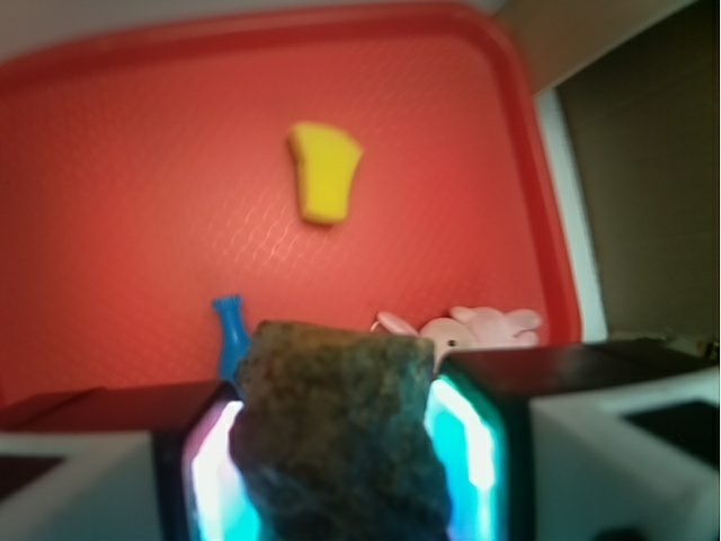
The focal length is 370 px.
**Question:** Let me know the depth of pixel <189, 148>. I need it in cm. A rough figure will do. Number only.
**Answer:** 23

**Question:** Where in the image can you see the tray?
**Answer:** <114, 169>

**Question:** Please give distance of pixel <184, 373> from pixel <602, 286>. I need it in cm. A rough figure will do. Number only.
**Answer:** 31

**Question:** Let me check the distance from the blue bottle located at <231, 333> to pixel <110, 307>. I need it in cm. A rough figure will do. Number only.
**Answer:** 8

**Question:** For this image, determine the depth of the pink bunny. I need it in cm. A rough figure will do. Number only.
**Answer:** 24

